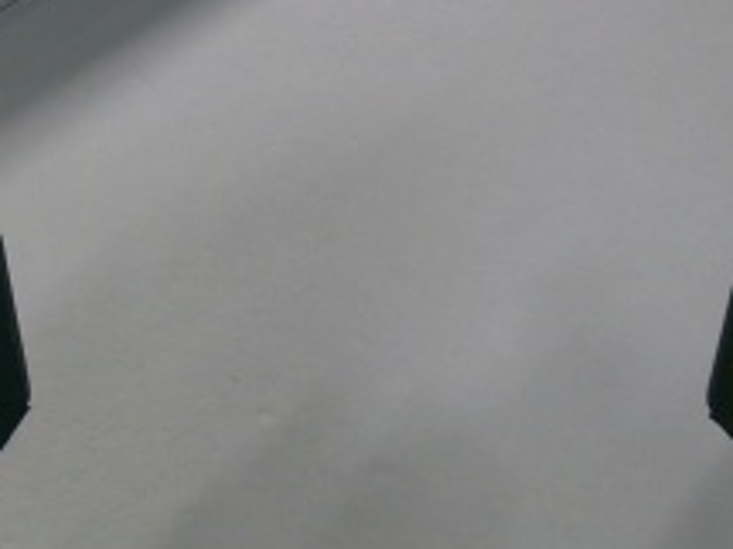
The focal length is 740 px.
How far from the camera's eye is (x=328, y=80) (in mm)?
184

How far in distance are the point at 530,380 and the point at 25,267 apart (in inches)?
4.32

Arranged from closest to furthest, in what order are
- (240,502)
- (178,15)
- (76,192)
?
(240,502), (76,192), (178,15)

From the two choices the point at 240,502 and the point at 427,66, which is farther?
the point at 427,66

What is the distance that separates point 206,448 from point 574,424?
2.67 inches

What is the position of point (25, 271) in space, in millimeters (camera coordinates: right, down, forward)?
(-75, -1, 158)

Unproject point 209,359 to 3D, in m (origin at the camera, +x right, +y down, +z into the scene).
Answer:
(-0.031, 0.017, 0.145)

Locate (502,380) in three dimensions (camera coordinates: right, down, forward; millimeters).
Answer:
(25, 20, 141)

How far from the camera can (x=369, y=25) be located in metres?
0.193

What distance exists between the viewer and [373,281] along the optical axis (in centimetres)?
15.4

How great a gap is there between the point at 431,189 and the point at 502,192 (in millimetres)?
16

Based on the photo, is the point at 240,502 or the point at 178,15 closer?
the point at 240,502

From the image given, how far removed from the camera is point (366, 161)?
17.0 centimetres

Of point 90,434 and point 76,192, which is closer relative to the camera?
point 90,434

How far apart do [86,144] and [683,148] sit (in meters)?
0.138

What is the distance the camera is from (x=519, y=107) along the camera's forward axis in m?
0.176

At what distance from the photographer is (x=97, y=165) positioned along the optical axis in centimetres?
17.3

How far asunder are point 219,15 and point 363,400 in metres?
0.117

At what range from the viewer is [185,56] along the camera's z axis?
0.625 feet

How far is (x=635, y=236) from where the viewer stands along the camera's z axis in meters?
0.157

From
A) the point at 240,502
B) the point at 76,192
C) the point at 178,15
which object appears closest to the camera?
the point at 240,502

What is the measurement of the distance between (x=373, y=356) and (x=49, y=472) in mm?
65

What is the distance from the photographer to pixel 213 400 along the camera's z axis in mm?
141
